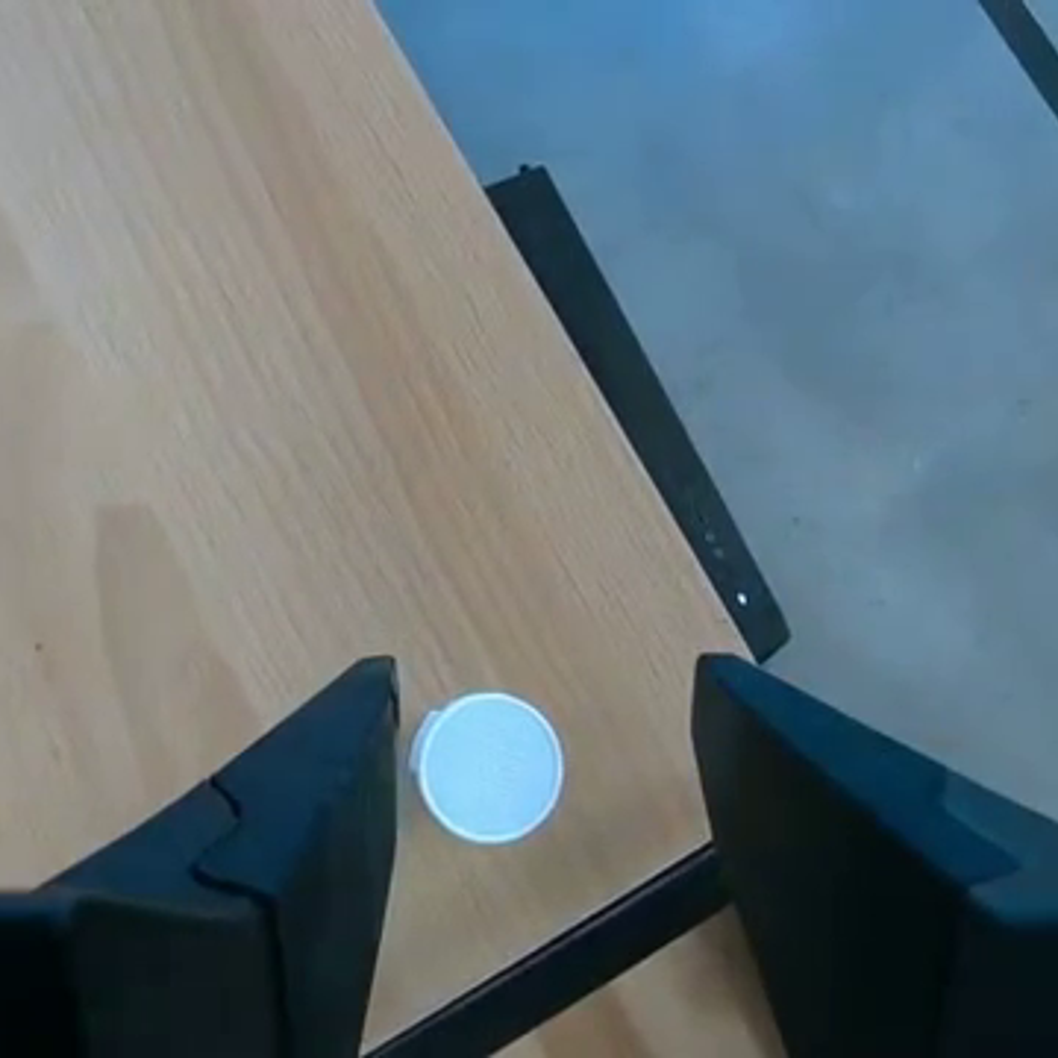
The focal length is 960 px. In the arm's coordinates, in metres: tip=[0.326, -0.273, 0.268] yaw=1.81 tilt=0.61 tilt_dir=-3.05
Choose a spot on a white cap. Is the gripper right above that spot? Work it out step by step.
White cap: at (489, 753)
Where the gripper would land: (496, 718)
Gap right in the image ≈ -0.001 m
Gap up in the image ≈ -0.006 m
Image right, in the arm's axes = (cos(yaw), sin(yaw)) = (cos(1.81), sin(1.81)) = (-0.237, 0.972)
Image up, in the arm's axes = (-sin(yaw), cos(yaw)) = (-0.972, -0.237)
Move = gap right · image right + gap up · image up = -0.001 · (-0.237, 0.972) + (-0.006) · (-0.972, -0.237) = (0.006, 0.000) m
New position = tip + move = (0.326, -0.273) + (0.006, 0.000) = (0.332, -0.273) m
Distance to move = √(0.006² + 0.000²) = 0.006 m
Lined up (within 0.02 m)? 0.006 < 0.02, so yes
